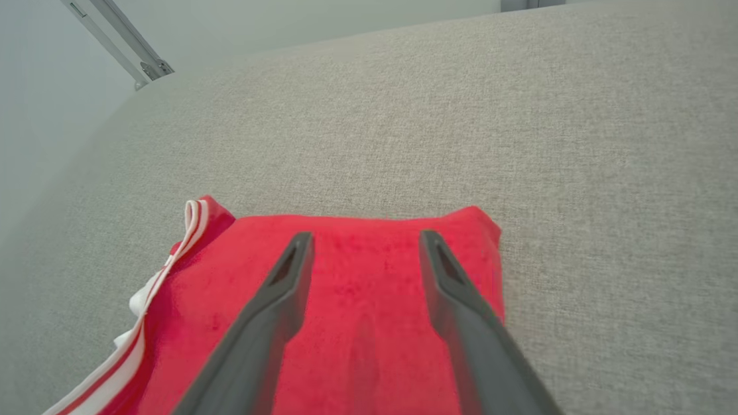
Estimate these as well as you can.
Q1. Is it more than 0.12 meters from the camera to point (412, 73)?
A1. yes

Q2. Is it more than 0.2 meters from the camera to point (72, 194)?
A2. yes

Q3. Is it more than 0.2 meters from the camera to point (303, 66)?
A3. yes

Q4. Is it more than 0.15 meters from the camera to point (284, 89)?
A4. yes

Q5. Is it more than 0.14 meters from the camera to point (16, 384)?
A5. yes

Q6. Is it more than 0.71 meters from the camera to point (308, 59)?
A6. no

